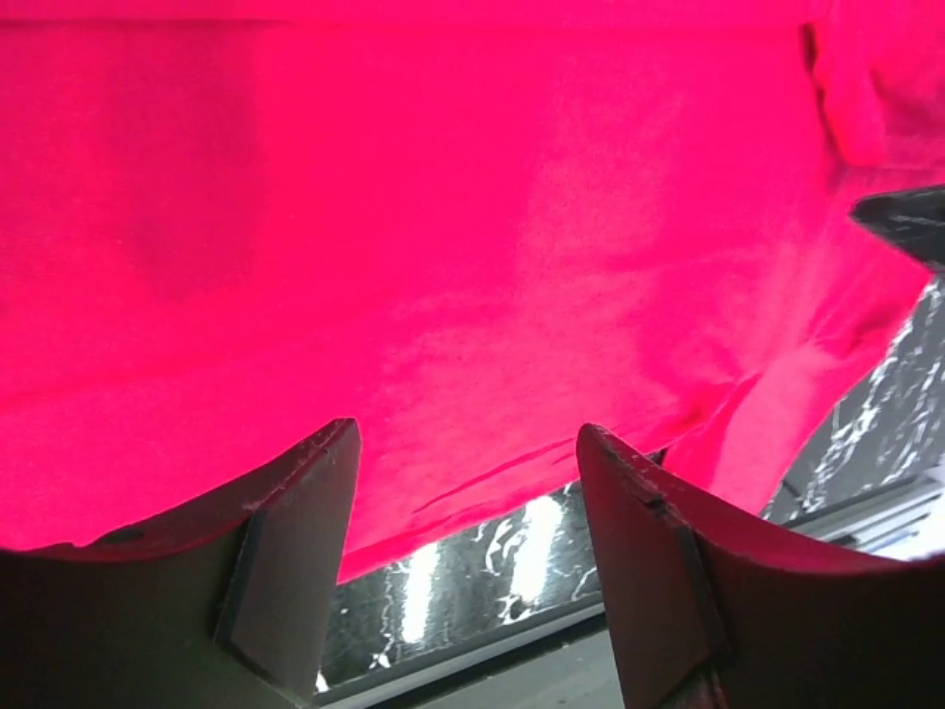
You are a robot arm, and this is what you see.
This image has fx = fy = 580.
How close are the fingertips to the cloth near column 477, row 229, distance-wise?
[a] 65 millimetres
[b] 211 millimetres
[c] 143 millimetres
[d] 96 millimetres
[d] 96 millimetres
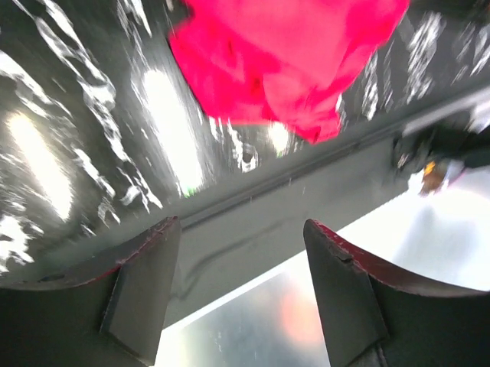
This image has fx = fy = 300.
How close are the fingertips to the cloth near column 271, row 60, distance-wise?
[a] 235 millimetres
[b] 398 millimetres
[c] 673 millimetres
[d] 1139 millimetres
[a] 235 millimetres
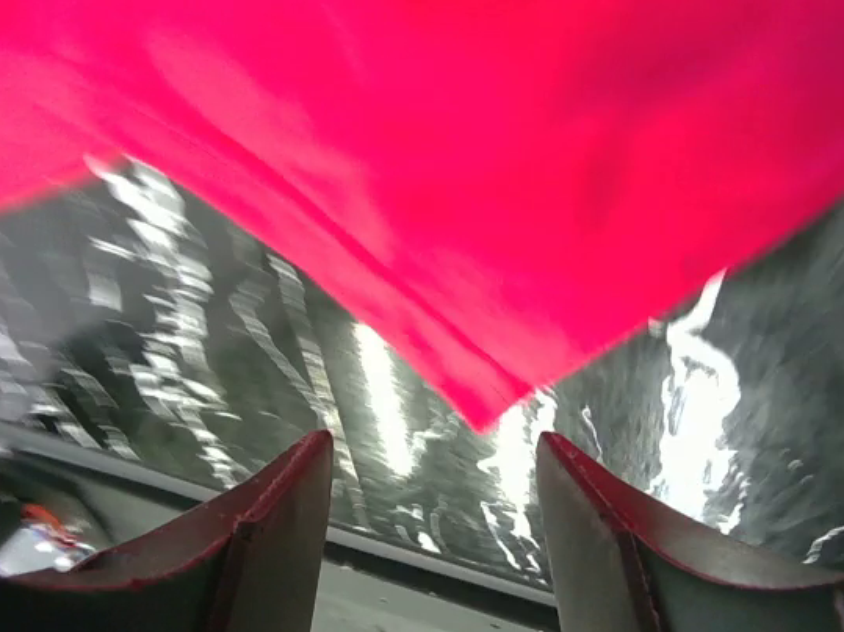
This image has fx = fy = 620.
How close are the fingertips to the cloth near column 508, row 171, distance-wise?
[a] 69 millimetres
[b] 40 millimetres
[a] 69 millimetres
